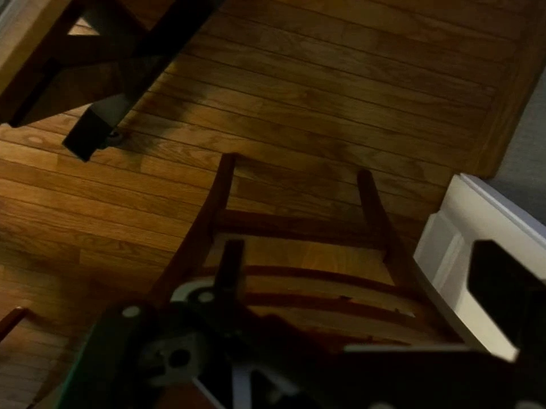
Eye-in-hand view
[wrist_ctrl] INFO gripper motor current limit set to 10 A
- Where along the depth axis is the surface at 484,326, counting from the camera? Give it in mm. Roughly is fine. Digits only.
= 891
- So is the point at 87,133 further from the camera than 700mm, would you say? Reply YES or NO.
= YES
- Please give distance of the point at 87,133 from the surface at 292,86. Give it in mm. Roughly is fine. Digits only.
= 532
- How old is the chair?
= I can't tell the chair's age from a photo.
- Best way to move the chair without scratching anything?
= Lift it by the frame, don't drag it.
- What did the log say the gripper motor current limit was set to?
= The gripper motor current limit was set to 10 A.
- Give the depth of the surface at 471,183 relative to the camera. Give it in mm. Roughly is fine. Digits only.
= 1113
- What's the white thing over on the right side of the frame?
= It's a white, box-like object with flat panel sides, but I can't tell exactly what it is.
